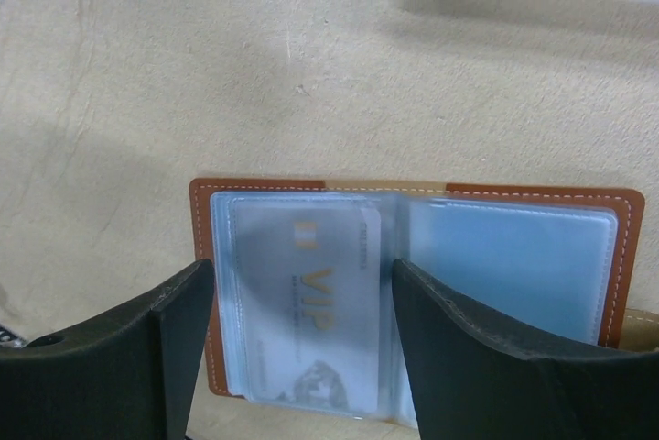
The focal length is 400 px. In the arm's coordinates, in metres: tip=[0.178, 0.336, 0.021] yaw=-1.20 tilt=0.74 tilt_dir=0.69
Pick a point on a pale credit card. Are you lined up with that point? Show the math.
Pale credit card: pixel (306, 242)
Where the gripper would land, going straight down: (306, 263)
Gap right in the picture ≈ 0.000 m
Gap up in the picture ≈ 0.009 m
Picture right, in the arm's axes = (cos(yaw), sin(yaw)) = (cos(-1.20), sin(-1.20)) = (0.362, -0.932)
Picture up, in the arm's axes = (-sin(yaw), cos(yaw)) = (0.932, 0.362)
Move = gap right × picture right + gap up × picture up = 0.000 × (0.362, -0.932) + 0.009 × (0.932, 0.362) = (0.008, 0.003) m
New position = tip + move = (0.178, 0.336) + (0.008, 0.003) = (0.186, 0.339) m
Distance to move = √(0.008² + 0.003²) = 0.009 m
Lined up (within 0.02 m)? 0.009 < 0.02, so yes
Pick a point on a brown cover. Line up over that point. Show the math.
Brown cover: pixel (623, 201)
Where the gripper would land, going straight down: (306, 263)
Gap right in the picture ≈ 0.105 m
Gap up in the picture ≈ 0.027 m
Picture right, in the arm's axes = (cos(yaw), sin(yaw)) = (cos(-1.20), sin(-1.20)) = (0.362, -0.932)
Picture up, in the arm's axes = (-sin(yaw), cos(yaw)) = (0.932, 0.362)
Move = gap right × picture right + gap up × picture up = 0.105 × (0.362, -0.932) + 0.027 × (0.932, 0.362) = (0.063, -0.088) m
New position = tip + move = (0.178, 0.336) + (0.063, -0.088) = (0.241, 0.248) m
Distance to move = √(0.063² + (-0.088)²) = 0.108 m
Lined up to begin with (within 0.02 m)? 0.108 ≥ 0.02, so no
